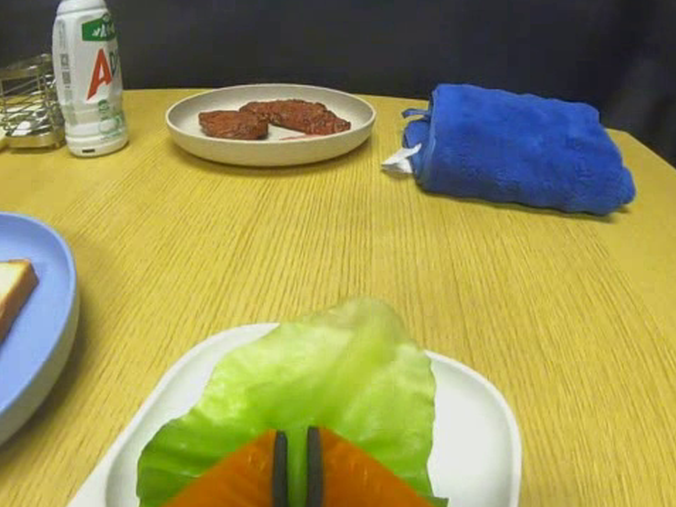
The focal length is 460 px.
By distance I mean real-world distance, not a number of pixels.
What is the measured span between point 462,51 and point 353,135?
39.8 centimetres

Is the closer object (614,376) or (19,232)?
(614,376)

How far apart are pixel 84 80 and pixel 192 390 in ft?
1.153

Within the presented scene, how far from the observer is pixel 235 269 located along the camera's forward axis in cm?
26.6

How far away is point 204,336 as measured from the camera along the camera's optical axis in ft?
0.713

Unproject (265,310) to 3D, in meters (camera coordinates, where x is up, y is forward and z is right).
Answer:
(-0.034, 0.238, -0.037)

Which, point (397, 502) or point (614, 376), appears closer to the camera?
point (397, 502)

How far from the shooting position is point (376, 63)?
66.4 centimetres

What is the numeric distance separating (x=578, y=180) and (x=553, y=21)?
47.5 cm

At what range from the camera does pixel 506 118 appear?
0.351 meters

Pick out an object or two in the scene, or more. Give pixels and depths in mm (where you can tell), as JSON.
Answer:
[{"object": "small metal rack", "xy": [27, 104], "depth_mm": 400}, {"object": "white tray", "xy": [481, 448], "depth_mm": 167}, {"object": "folded blue towel", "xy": [517, 147], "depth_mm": 337}, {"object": "round wooden table", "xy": [649, 366], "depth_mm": 214}, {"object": "white bottle", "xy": [87, 65], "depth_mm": 347}, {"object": "green lettuce leaf", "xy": [316, 384]}]

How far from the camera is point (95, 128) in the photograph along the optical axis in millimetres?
389

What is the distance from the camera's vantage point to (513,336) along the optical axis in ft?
0.766

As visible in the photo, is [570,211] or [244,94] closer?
[570,211]

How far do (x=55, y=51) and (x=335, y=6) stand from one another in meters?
0.432

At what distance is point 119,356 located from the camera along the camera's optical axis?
0.655ft

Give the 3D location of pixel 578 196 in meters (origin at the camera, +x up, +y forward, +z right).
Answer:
(0.053, 0.341, 0.198)

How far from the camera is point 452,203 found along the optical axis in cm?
35.5
